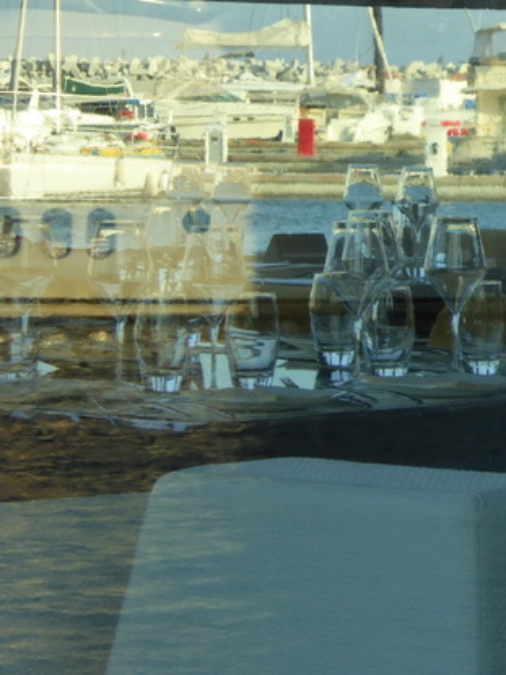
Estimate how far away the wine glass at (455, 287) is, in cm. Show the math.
Edge pixels: (454, 217), (454, 367)
Real size ≈ 22.4 cm
Apparent size = 367 - 217 = 150 px
Focal length ≈ 4850 px
Distance = focal length · real size / apparent size = 4850 · 22.4 / 150 = 724.3 cm
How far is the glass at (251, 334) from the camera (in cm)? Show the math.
Edge pixels: (255, 295), (255, 386)
Real size ≈ 12.8 cm
Apparent size = 386 - 295 = 91 px
Distance = focal length · real size / apparent size = 4850 · 12.8 / 91 = 682.2 cm
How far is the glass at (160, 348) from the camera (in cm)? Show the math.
Edge pixels: (160, 314), (160, 391)
Real size ≈ 10.8 cm
Apparent size = 391 - 314 = 77 px
Distance = focal length · real size / apparent size = 4850 · 10.8 / 77 = 680.3 cm
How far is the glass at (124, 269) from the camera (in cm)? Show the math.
Edge pixels: (119, 220), (119, 378)
Real size ≈ 22.5 cm
Apparent size = 378 - 220 = 158 px
Distance = focal length · real size / apparent size = 4850 · 22.5 / 158 = 690.7 cm
